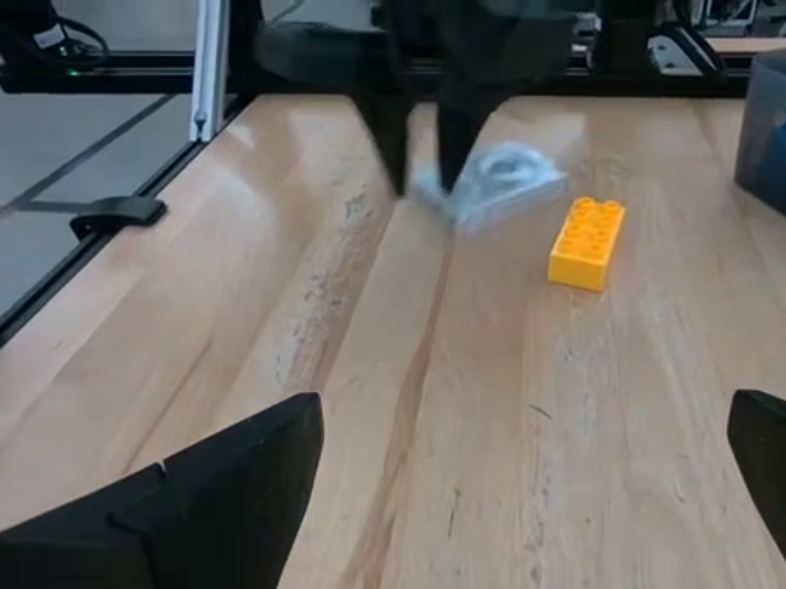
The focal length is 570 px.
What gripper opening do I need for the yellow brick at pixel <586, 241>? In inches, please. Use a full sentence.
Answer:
Measured across, the yellow brick at pixel <586, 241> comes to 1.3 inches.
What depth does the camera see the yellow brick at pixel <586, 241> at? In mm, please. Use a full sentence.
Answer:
The yellow brick at pixel <586, 241> appears at a camera distance of 324 millimeters.
